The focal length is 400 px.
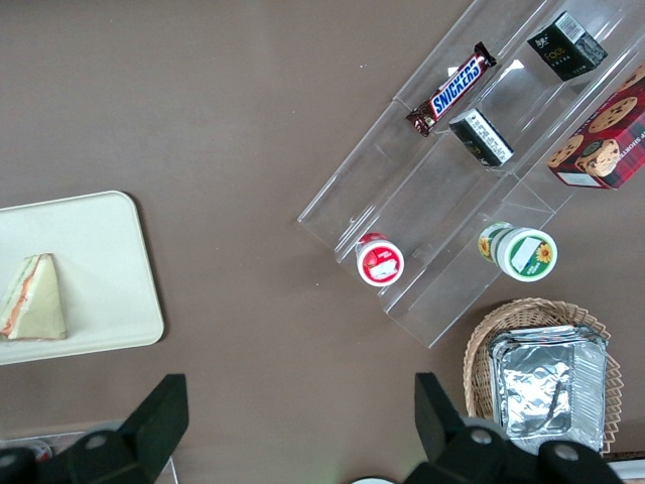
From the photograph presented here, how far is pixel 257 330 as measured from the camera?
0.637 m

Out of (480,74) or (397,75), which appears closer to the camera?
(480,74)

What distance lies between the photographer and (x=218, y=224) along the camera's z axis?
23.88 inches

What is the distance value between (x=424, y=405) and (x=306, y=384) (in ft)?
1.853

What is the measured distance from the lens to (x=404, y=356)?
0.644 m

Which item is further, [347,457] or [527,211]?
[347,457]

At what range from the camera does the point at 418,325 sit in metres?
0.615

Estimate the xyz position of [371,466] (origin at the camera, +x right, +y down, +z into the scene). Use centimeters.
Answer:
(7.2, 38.5, 68.1)

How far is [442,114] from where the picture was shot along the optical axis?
0.490 m

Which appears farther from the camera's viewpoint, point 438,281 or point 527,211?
point 438,281

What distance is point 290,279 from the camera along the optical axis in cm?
62.0

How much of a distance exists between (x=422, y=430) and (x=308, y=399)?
0.569m

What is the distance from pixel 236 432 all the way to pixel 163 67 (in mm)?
579

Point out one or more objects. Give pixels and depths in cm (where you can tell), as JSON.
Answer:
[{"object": "sandwich", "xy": [35, 299]}, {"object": "tray", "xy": [97, 243], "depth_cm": 61.4}]

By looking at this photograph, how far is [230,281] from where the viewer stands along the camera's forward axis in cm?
62.3

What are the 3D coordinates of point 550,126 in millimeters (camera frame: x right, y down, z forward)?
(294, -149, 533)

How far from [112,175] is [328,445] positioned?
0.548 metres

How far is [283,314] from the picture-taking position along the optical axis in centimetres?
63.1
